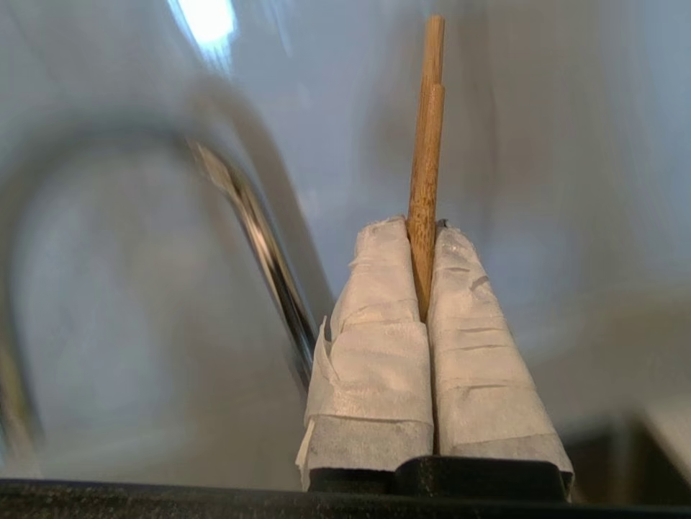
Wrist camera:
**What's the straight distance from the surface at (219,231) over to the surface at (56,352)?**
20.2 centimeters

**Distance from camera to the surface at (265,42): does it exceed 80 centimeters?**
nope

**How far away does the surface at (219,231) sit from the point where this was shot?**
39.7 centimeters

